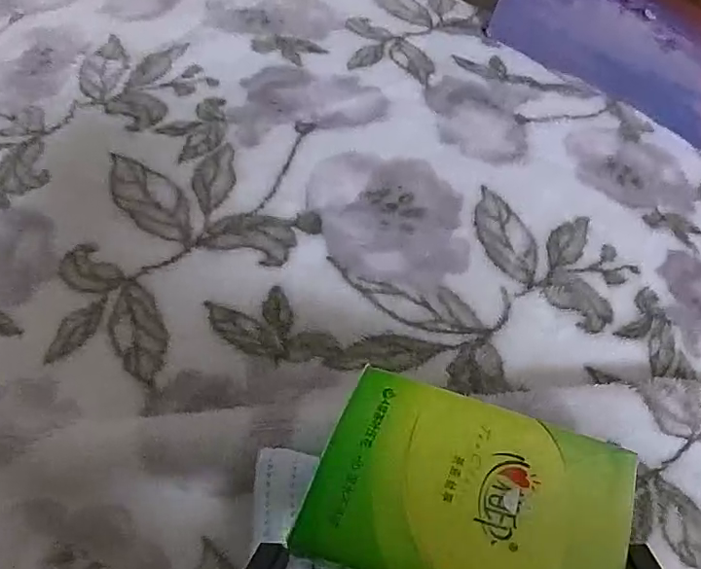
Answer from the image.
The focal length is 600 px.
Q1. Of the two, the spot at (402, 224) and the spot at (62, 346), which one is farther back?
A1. spot at (402, 224)

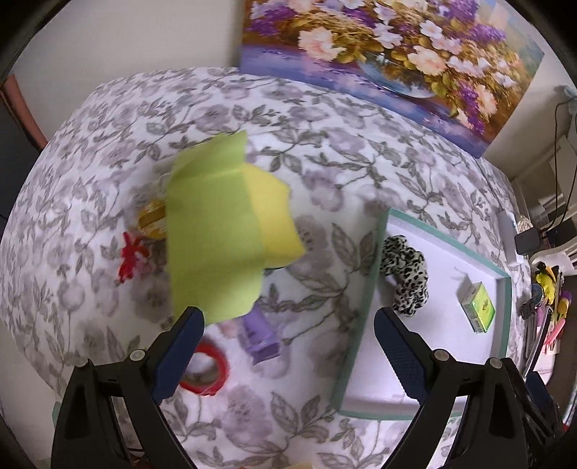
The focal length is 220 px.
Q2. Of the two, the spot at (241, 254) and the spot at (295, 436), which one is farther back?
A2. spot at (295, 436)

